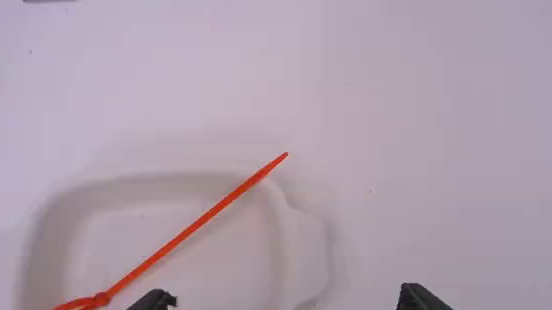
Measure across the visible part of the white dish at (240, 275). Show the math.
Real span ≈ 21.1 cm
Edges: (26, 277), (327, 277)
Apparent span = 327 − 26 = 301 px
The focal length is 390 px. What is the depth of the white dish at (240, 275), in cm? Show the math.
Distance = focal length × real span / apparent span = 390 × 21.1 / 301 = 27.3 cm
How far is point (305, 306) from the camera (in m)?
0.29
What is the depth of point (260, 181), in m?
0.29
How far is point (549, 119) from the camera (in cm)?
34.3
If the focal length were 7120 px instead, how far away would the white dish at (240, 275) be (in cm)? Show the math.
Distance = focal length × real span / apparent span = 7120 × 21.1 / 301 = 499.1 cm
